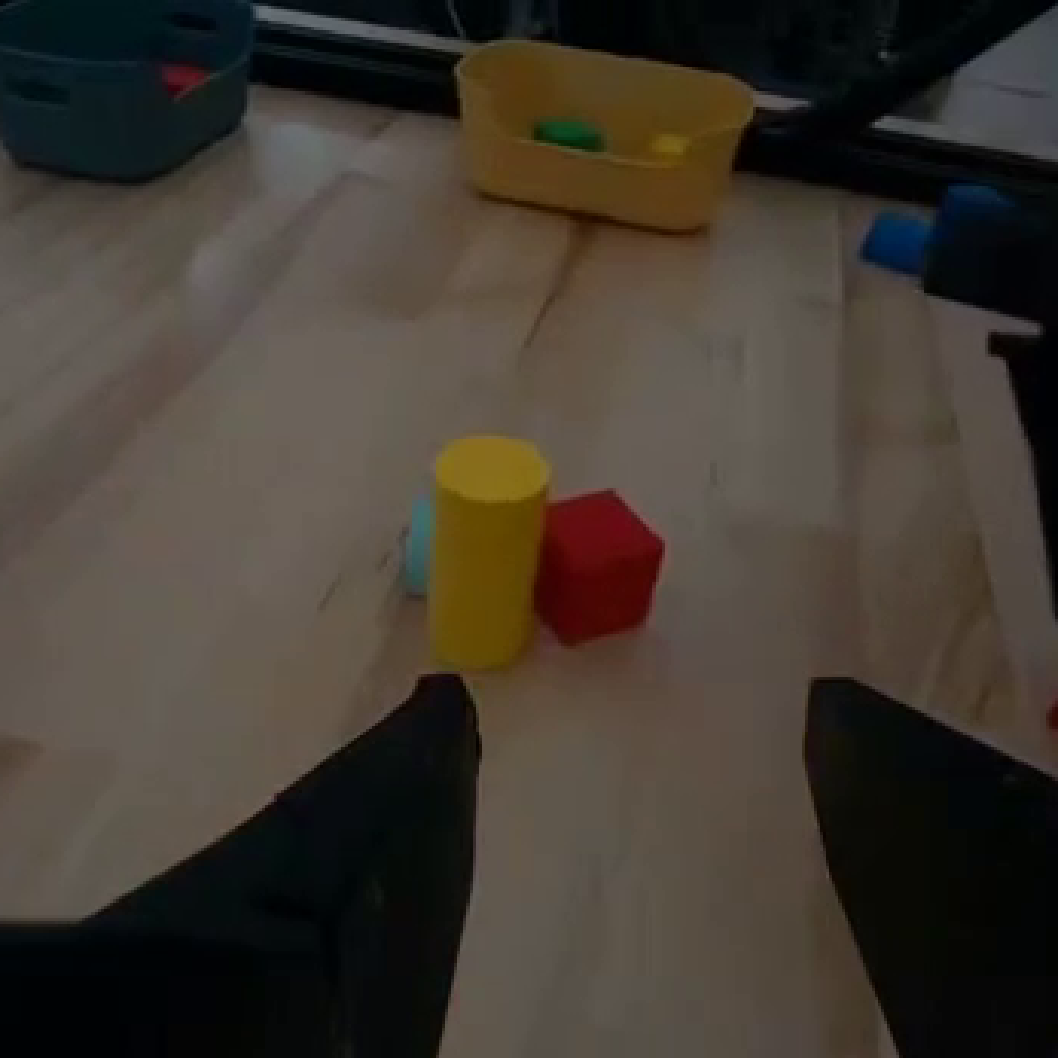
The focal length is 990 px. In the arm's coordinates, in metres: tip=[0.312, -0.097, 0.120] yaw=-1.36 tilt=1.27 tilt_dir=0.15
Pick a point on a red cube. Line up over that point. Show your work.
Red cube: pixel (599, 565)
Going straight down, the gripper lands: below the picture
Gap right in the picture ≈ 0.013 m
Gap up in the picture ≈ 0.136 m
Picture right, in the arm's axes = (cos(yaw), sin(yaw)) = (cos(-1.36), sin(-1.36)) = (0.209, -0.978)
Picture up, in the arm's axes = (-sin(yaw), cos(yaw)) = (0.978, 0.209)
Move = gap right × picture right + gap up × picture up = 0.013 × (0.209, -0.978) + 0.136 × (0.978, 0.209) = (0.136, 0.016) m
Target = tip + move = (0.312, -0.097) + (0.136, 0.016) = (0.448, -0.081) m
Distance to move = √(0.136² + 0.016²) = 0.137 m
Lined up already (within 0.02 m)? 0.137 ≥ 0.02, so no
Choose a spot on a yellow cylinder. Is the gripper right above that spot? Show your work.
Yellow cylinder: pixel (486, 550)
Going straight down, the gripper lands: below the picture
Gap right in the picture ≈ -0.019 m
Gap up in the picture ≈ 0.122 m
Picture right, in the arm's axes = (cos(yaw), sin(yaw)) = (cos(-1.36), sin(-1.36)) = (0.209, -0.978)
Picture up, in the arm's axes = (-sin(yaw), cos(yaw)) = (0.978, 0.209)
Move = gap right × picture right + gap up × picture up = -0.019 × (0.209, -0.978) + 0.122 × (0.978, 0.209) = (0.115, 0.044) m
Target = tip + move = (0.312, -0.097) + (0.115, 0.044) = (0.427, -0.053) m
Distance to move = √(0.115² + 0.044²) = 0.123 m
Lined up (within 0.02 m)? 0.123 ≥ 0.02, so no
